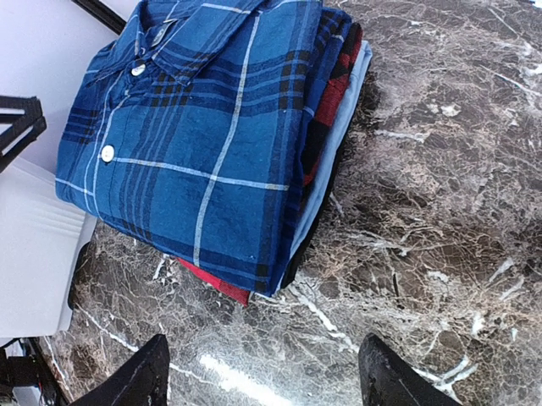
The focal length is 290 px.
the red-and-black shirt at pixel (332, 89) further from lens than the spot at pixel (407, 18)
no
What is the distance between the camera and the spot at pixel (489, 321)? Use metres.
I'd estimate 0.144 m.
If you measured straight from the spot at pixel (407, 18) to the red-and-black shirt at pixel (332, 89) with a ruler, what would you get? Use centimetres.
About 15.8 cm apart.
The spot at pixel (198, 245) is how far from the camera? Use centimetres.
Somewhere near 16.5 cm.
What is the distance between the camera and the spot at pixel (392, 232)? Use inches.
The depth is 7.7 in.
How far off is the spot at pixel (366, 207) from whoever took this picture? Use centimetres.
21.0 cm or so.
